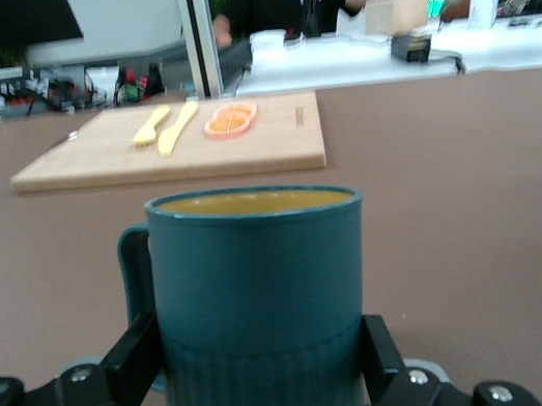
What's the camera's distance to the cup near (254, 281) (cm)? 10.8
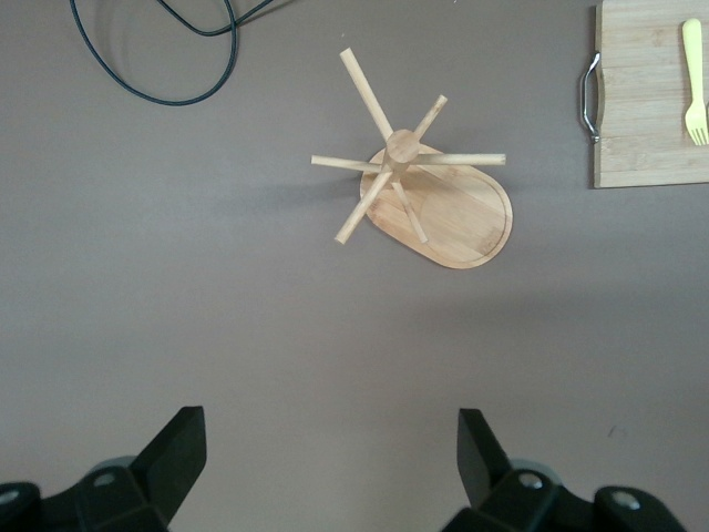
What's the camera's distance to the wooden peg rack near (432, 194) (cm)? 58.8
